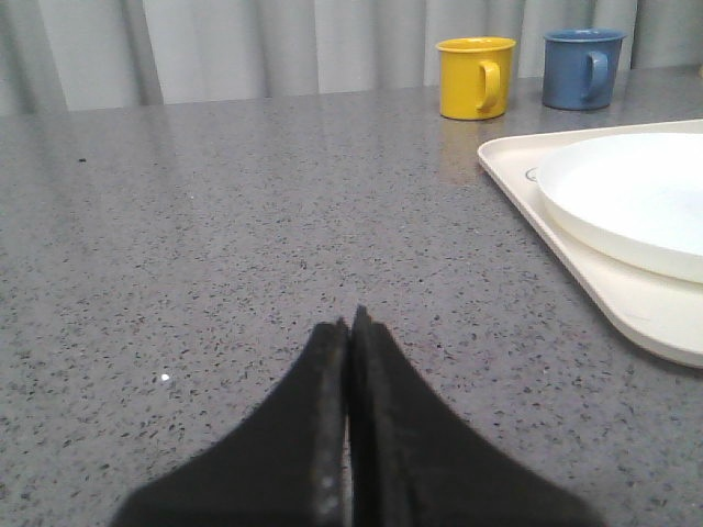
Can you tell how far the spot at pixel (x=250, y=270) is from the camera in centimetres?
29.8 centimeters
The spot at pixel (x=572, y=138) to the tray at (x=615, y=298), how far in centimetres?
22.9 centimeters
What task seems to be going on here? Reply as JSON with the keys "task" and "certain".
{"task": "handling or arranging dishes on a table", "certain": false}
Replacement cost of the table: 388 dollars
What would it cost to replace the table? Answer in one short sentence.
Replacing the table would cost 388 dollars.
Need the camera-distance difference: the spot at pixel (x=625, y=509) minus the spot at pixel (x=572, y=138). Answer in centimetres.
-28.7 centimeters
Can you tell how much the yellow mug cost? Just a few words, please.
Can't tell from the photo.
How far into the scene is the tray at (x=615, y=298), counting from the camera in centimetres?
25.2 centimeters
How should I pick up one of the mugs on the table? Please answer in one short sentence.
Hold it by its handle and lift it gently, keeping it upright.
